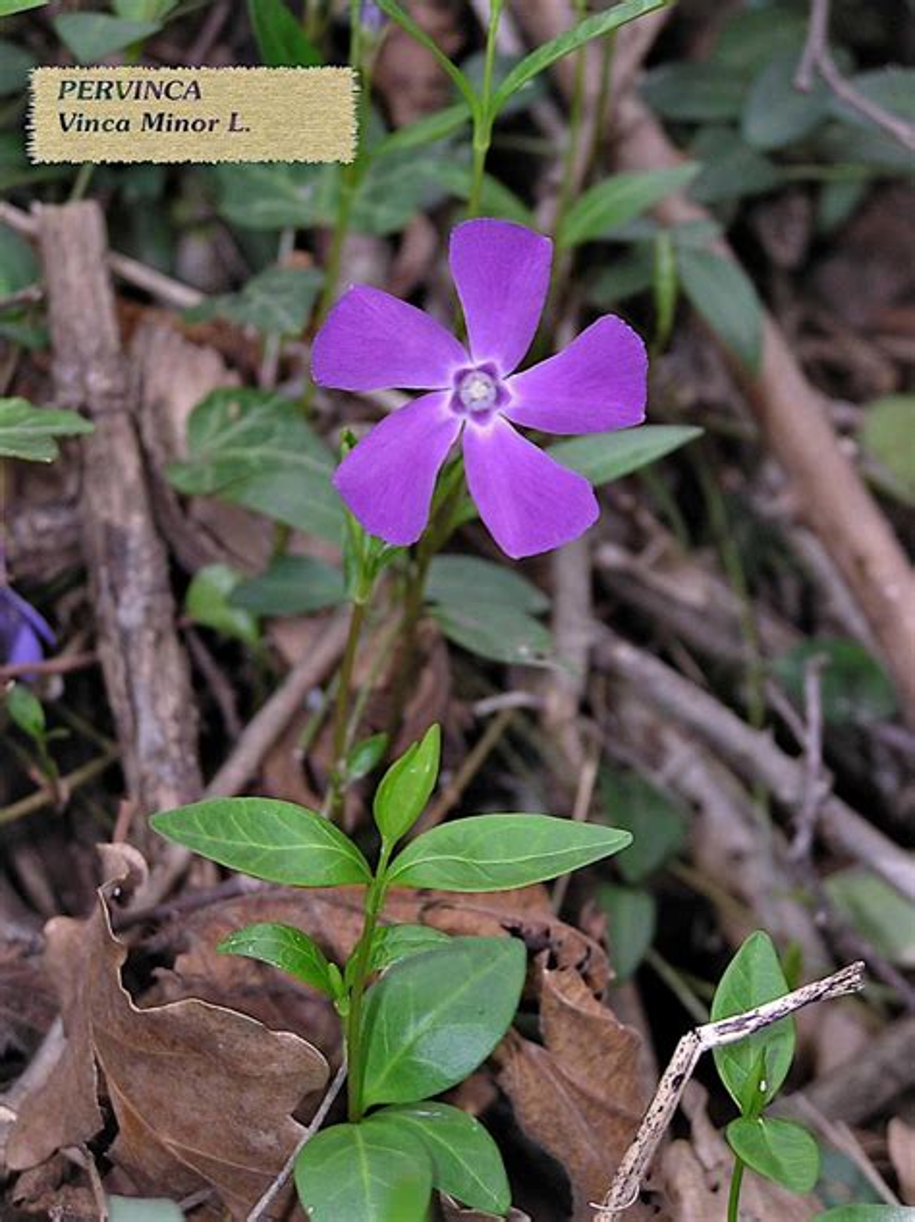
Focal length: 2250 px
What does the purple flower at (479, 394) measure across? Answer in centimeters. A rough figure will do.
roughly 3 cm
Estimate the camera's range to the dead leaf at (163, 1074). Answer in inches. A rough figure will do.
roughly 9 in
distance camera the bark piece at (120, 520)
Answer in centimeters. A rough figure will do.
roughly 27 cm
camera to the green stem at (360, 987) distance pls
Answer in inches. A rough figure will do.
roughly 8 in
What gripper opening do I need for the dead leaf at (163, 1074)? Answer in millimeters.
roughly 29 mm
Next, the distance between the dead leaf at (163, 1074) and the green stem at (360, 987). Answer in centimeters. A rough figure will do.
roughly 2 cm
